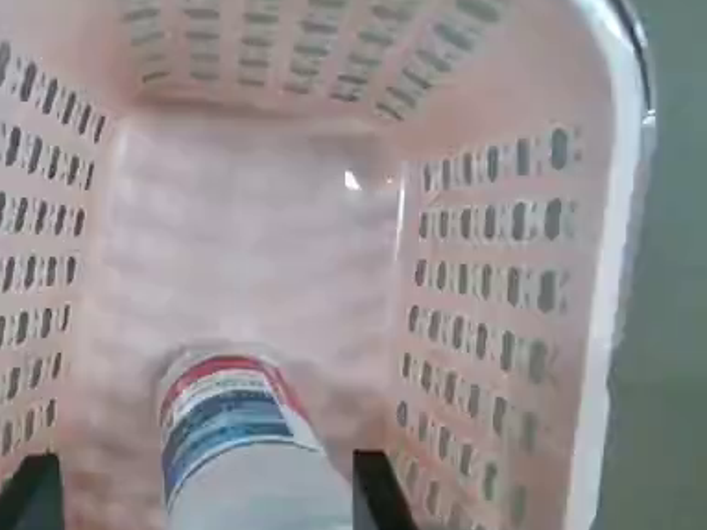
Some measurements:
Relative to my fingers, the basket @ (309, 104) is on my right.
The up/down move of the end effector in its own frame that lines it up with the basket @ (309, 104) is 8.9 cm up.
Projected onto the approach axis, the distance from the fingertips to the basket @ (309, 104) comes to 19.7 cm.
